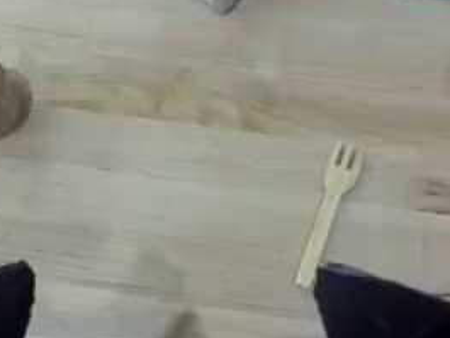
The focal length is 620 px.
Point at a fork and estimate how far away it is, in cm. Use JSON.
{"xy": [347, 158], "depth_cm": 46.4}
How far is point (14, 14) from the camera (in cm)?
51.0
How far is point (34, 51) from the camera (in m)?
0.502
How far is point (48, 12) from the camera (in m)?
0.508
